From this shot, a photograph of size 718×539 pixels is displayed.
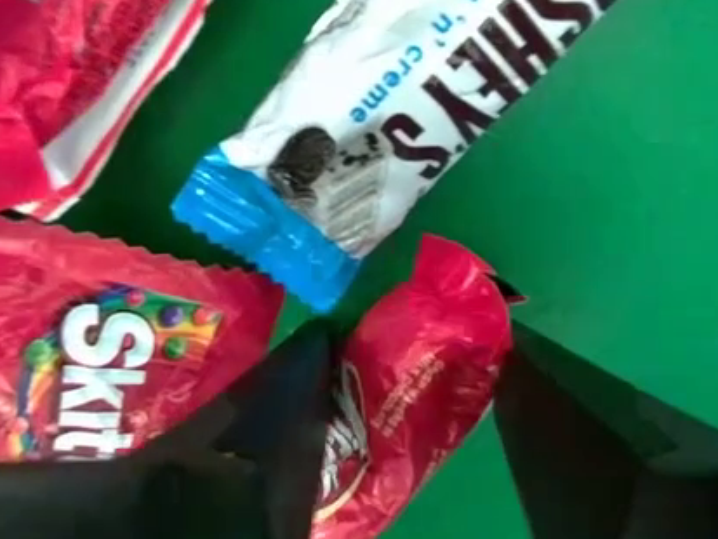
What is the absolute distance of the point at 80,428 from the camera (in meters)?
0.096

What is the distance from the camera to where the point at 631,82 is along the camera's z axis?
0.088 m

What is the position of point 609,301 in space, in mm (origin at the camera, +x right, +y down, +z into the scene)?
(46, 6, 105)

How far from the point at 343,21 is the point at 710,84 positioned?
0.060 m

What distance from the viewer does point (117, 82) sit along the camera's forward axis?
0.071 metres

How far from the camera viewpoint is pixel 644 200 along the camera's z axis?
9.7 centimetres

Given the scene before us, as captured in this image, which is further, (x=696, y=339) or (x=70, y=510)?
(x=696, y=339)

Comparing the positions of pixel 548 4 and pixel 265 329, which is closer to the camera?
pixel 548 4

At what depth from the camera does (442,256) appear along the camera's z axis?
0.303 feet

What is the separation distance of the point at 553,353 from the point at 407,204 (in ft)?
0.108

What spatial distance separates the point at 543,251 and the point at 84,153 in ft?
0.244

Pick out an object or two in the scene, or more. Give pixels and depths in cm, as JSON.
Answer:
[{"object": "small red sweet", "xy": [397, 390], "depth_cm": 8.9}]

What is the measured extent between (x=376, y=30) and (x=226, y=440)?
2.09 inches

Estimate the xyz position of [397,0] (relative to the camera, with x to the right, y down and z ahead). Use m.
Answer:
(0.005, -0.034, 0.071)

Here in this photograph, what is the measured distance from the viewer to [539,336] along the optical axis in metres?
0.097

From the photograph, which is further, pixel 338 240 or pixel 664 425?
pixel 338 240

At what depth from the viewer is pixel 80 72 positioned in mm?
68

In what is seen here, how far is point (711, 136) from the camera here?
9.3cm
